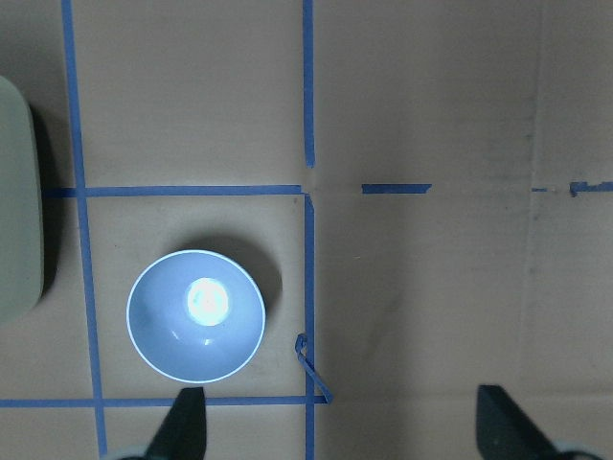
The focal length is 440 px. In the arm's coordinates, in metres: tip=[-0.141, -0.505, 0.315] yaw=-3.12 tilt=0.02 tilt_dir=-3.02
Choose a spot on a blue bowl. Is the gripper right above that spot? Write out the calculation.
Blue bowl: at (194, 315)
Going straight down, the gripper lands at: (315, 252)
Offset right in the picture ~ -0.132 m
Offset up in the picture ~ -0.065 m
Picture right, in the arm's axes = (cos(yaw), sin(yaw)) = (cos(-3.12), sin(-3.12)) = (-1.000, -0.022)
Picture up, in the arm's axes = (-sin(yaw), cos(yaw)) = (0.022, -1.000)
Move = offset right * picture right + offset up * picture up = -0.132 * (-1.000, -0.022) + (-0.065) * (0.022, -1.000) = (0.131, 0.068) m
Goal = tip + move = (-0.141, -0.505) + (0.131, 0.068) = (-0.010, -0.437) m
Distance to move = sqrt(0.131**2 + 0.068**2) = 0.148 m
Lined up (within 0.02 m)? 0.148 >= 0.02, so no
